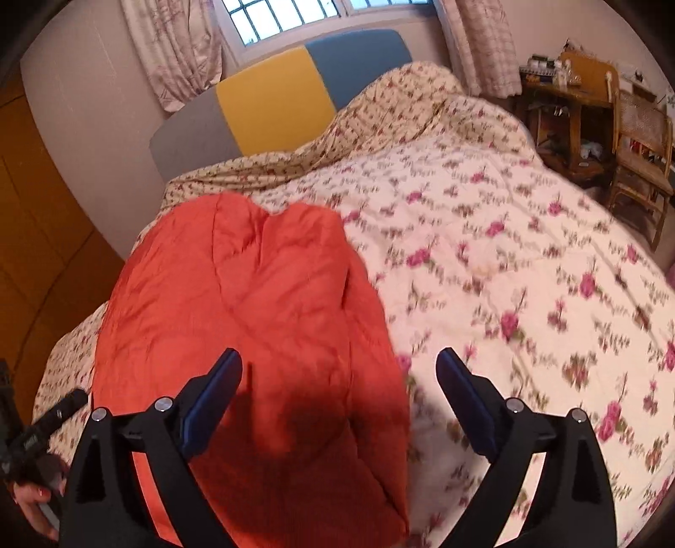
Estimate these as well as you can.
How far away from the viewer does point 419,311 sit? Answer in cm. Answer: 21.3cm
Point 358,62 or point 469,167, farther from camera? Answer: Point 358,62
What depth would a depth sensor at the camera report for point 322,240? Answer in cm. Answer: 18.4cm
